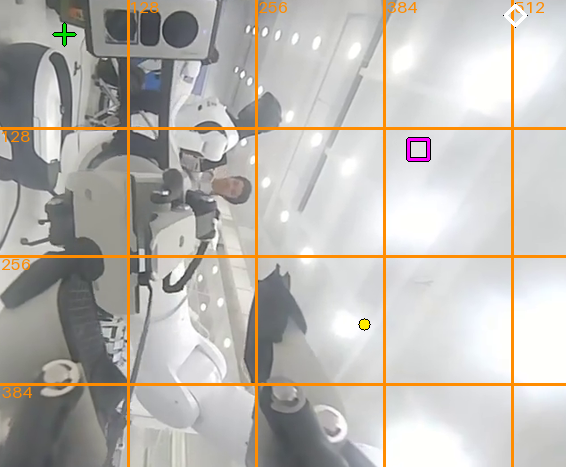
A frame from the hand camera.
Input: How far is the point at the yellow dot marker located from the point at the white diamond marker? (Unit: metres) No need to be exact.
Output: 3.5 meters.
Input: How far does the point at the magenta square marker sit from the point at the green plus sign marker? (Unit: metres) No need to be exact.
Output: 4.1 meters.
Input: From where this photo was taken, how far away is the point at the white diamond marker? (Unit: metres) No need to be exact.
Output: 5.1 meters.
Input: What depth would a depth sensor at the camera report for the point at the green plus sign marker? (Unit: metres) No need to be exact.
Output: 2.9 meters.
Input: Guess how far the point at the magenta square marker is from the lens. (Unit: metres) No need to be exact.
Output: 5.5 meters.
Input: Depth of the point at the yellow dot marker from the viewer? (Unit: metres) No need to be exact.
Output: 5.5 meters.
